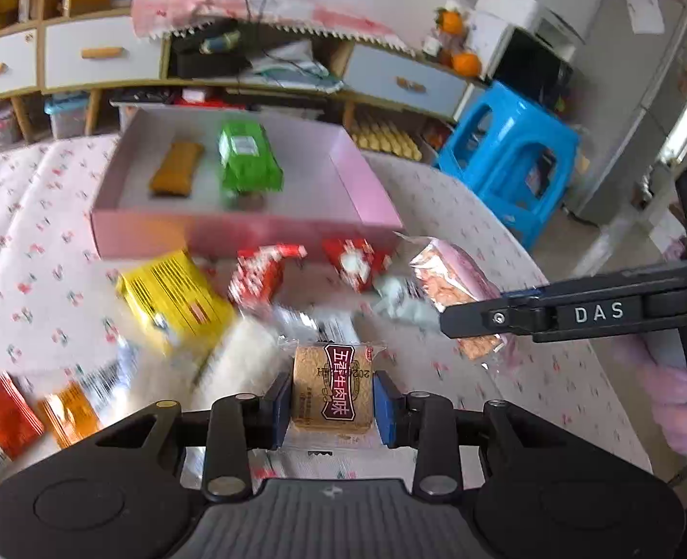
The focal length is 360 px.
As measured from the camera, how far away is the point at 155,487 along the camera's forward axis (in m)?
0.05

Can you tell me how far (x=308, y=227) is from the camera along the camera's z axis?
0.27 metres

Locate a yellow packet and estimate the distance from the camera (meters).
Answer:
(175, 297), 0.206 meters

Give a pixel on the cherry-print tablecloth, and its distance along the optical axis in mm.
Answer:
[30,268], 198 mm

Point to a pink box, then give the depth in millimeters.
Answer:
(248, 224), 251 millimeters

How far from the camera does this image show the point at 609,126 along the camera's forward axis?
1265 mm

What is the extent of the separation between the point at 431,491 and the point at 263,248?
0.24 m

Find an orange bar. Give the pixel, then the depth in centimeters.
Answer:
[176,169], 30.9 centimeters

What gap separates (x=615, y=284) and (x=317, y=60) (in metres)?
1.20

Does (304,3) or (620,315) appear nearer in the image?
(620,315)

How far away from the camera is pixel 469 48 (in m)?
1.10

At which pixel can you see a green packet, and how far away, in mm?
[248, 161], 304 mm

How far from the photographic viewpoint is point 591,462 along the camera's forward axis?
0.06 meters

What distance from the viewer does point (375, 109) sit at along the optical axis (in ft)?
4.62

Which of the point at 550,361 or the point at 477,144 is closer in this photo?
the point at 550,361

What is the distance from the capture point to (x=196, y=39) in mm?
742

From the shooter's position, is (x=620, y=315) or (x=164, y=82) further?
(x=164, y=82)

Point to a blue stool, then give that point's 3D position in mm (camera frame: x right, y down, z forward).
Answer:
(509, 157), at (471, -350, 905)

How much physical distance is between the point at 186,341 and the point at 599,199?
2.06m

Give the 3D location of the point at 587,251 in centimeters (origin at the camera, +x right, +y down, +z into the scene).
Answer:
(140.0, -17.7, 172.2)

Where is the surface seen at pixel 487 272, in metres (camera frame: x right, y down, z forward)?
(0.163, -0.009, 0.386)

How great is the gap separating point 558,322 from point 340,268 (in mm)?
175

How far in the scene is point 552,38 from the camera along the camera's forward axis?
1014 mm
